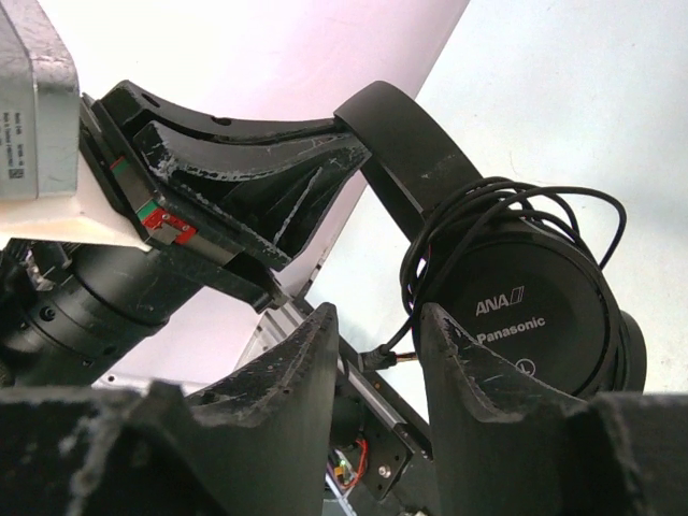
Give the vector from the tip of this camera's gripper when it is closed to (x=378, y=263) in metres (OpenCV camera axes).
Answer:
(0.041, -0.010, 0.520)

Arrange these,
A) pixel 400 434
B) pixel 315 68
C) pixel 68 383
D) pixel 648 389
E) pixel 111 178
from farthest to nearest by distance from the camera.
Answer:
pixel 315 68
pixel 400 434
pixel 648 389
pixel 68 383
pixel 111 178

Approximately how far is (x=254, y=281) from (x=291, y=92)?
568 mm

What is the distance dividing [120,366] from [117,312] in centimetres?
62.7

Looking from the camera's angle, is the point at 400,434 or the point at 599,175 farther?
the point at 400,434

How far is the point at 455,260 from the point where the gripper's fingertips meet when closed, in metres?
0.030

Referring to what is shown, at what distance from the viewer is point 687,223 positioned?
38.7 cm

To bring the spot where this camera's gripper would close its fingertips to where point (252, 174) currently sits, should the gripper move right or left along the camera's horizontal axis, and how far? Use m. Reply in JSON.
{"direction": "left", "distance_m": 0.046}

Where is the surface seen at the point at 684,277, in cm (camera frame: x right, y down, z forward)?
(29.4, 1.7, 37.5)

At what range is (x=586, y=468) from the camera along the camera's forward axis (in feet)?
0.117

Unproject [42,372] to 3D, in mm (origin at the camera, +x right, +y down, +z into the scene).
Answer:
(-120, 46, 193)

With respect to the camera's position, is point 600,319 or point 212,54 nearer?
point 600,319

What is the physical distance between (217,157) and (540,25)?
58.3 cm

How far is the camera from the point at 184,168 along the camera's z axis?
0.160m

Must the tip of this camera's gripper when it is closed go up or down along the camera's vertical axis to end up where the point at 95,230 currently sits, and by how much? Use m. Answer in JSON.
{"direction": "up", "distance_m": 0.026}

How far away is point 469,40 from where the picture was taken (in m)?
0.688

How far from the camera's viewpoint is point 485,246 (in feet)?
0.487

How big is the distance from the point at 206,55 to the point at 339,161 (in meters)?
0.499

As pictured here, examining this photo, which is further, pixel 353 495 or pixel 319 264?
pixel 319 264

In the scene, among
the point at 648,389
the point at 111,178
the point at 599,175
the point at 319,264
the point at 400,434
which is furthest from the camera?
the point at 319,264

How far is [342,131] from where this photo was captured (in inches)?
8.83

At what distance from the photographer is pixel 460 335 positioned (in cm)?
10.9

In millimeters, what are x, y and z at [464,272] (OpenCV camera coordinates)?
(40, 5, 151)

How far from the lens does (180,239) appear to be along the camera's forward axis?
6.57 inches

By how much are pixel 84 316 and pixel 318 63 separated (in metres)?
0.622

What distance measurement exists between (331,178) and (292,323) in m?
0.560

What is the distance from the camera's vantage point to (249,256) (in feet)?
0.695
